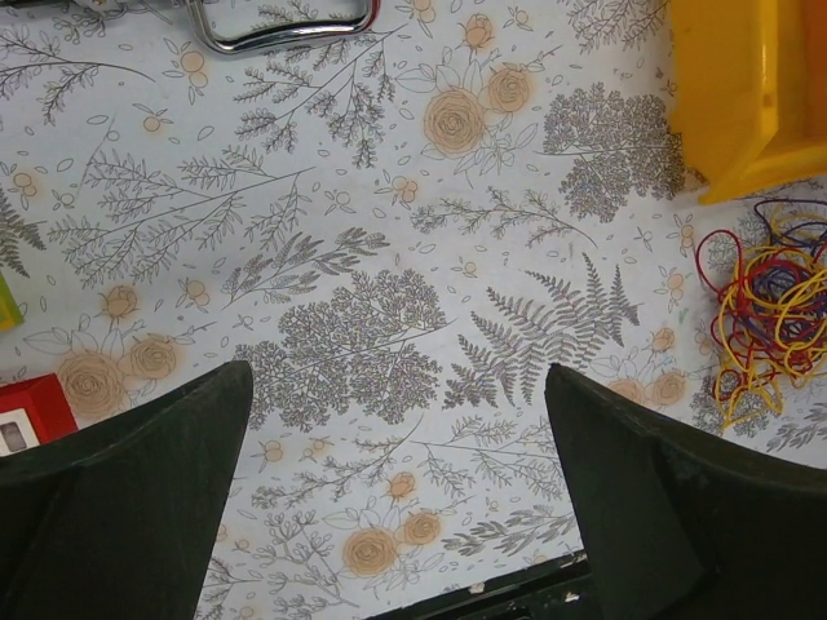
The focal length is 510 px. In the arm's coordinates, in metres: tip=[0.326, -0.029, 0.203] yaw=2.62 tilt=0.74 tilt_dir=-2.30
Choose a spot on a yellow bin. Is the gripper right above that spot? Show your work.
Yellow bin: at (751, 115)
Where the gripper would land: (347, 298)
Offset right in the picture ≈ 0.213 m
Offset up in the picture ≈ 0.107 m
Picture right, in the arm's axes = (cos(yaw), sin(yaw)) = (cos(2.62), sin(2.62)) = (-0.867, 0.498)
Picture up, in the arm's axes = (-sin(yaw), cos(yaw)) = (-0.498, -0.867)
Move = offset right × picture right + offset up × picture up = 0.213 × (-0.867, 0.498) + 0.107 × (-0.498, -0.867) = (-0.238, 0.013) m
New position = tip + move = (0.326, -0.029) + (-0.238, 0.013) = (0.088, -0.016) m
Length of the move = √((-0.238)² + 0.013²) = 0.238 m
Lined up (within 0.02 m)? 0.238 ≥ 0.02, so no
